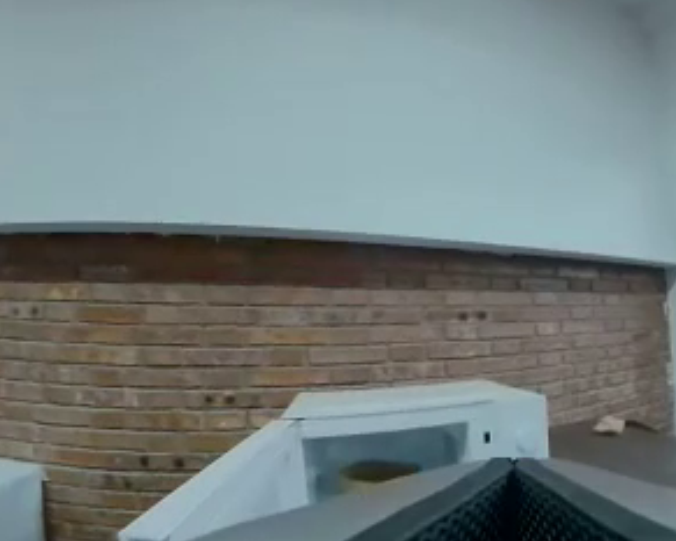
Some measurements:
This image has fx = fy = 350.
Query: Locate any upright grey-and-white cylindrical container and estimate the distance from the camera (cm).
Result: Not in this picture
Query: How far does the camera sit from pixel (x=463, y=89)?
Result: 111.7 centimetres
Query: Let me know the depth of pixel (x=447, y=314).
Result: 109.6 centimetres
Query: Can the camera see the container right now? True or false?
Result: True
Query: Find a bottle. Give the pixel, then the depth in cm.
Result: Not in view
